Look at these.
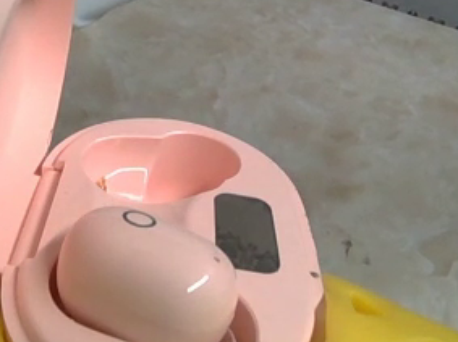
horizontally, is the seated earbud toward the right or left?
left
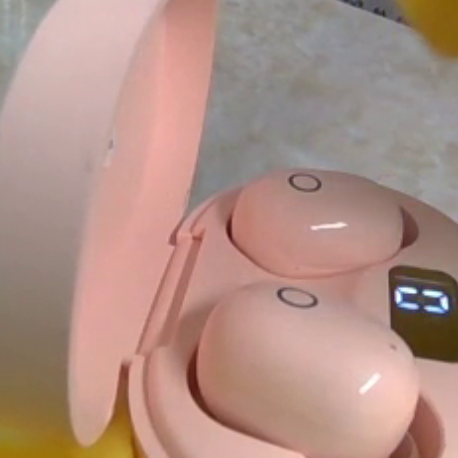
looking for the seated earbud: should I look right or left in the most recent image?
right
